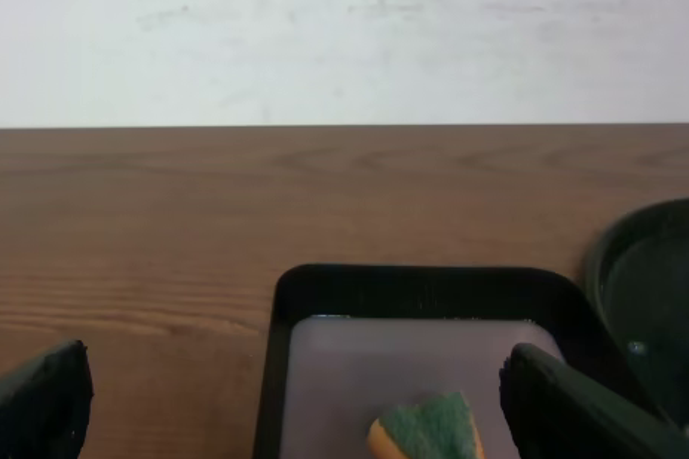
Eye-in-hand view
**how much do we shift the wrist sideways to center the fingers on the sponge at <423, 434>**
Roughly 59 mm right.

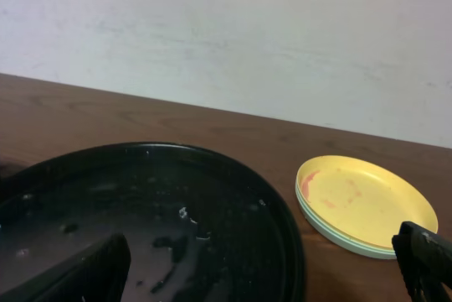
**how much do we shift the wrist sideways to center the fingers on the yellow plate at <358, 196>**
Roughly 148 mm right.

